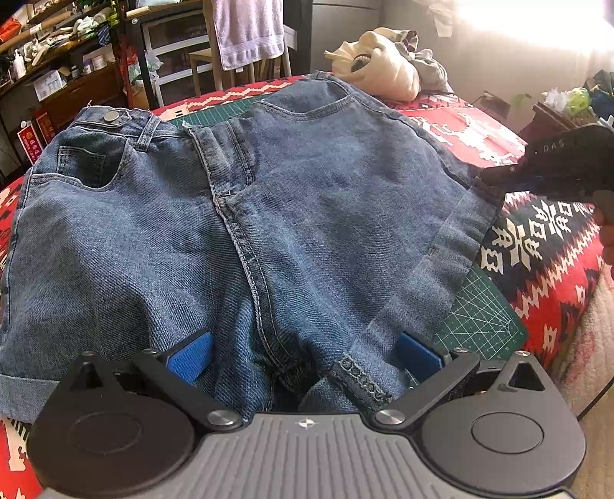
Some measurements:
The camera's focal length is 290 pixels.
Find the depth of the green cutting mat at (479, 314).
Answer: 169 millimetres.
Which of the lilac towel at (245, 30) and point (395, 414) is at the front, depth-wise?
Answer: Point (395, 414).
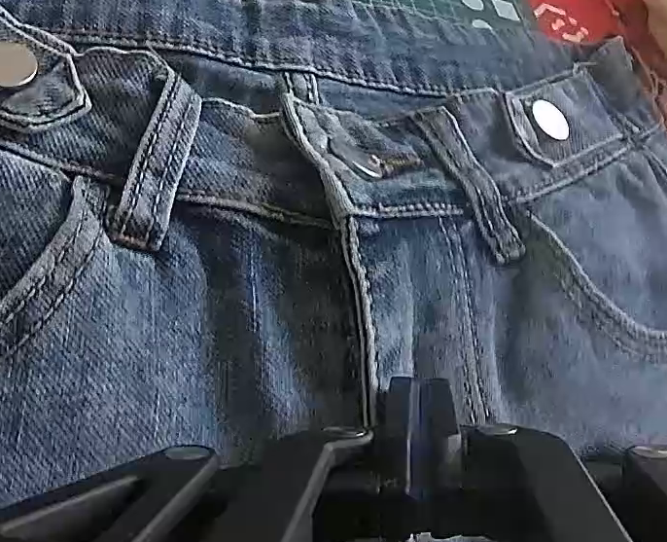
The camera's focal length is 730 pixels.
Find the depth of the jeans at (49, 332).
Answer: 143 millimetres.
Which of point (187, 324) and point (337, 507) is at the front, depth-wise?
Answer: Point (337, 507).
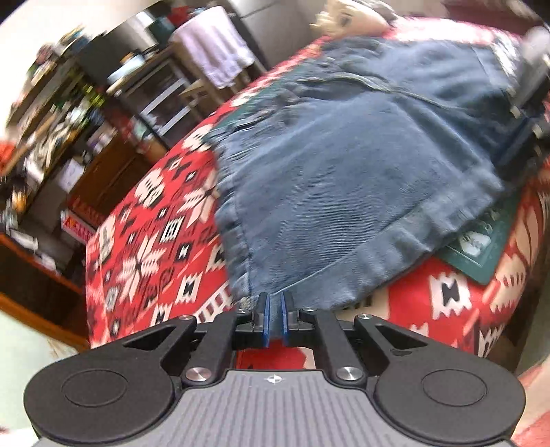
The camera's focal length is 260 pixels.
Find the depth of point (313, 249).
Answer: 175 millimetres.
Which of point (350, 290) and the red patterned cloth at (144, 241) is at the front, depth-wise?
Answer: Point (350, 290).
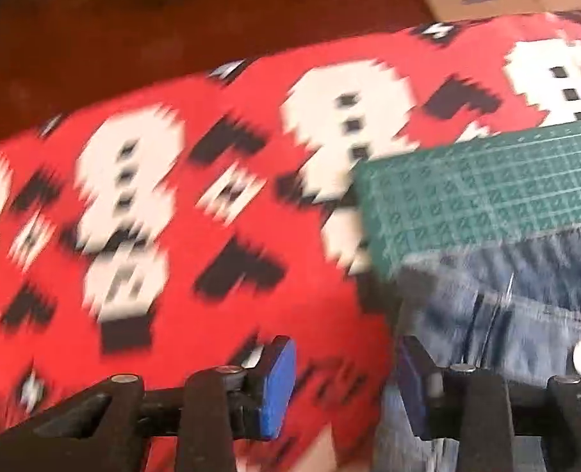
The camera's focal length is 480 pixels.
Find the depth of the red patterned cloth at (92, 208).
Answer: 256 millimetres.
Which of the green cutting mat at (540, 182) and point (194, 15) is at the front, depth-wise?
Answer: The green cutting mat at (540, 182).
